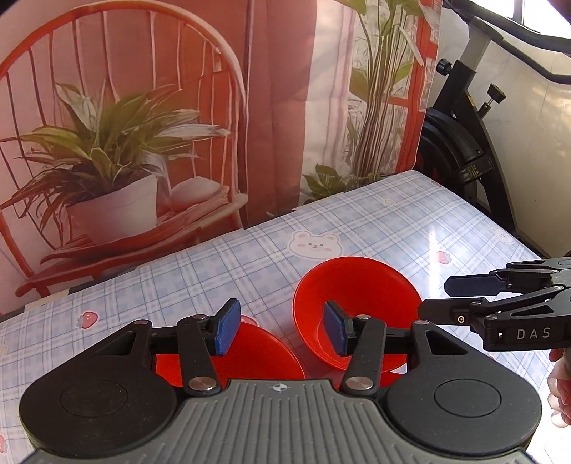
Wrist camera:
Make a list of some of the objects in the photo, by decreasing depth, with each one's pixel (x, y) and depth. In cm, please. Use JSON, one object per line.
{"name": "black exercise bike", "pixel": [456, 150], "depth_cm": 61.3}
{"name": "red bowl", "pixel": [359, 285], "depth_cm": 24.7}
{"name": "red bowl", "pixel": [254, 353], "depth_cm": 19.6}

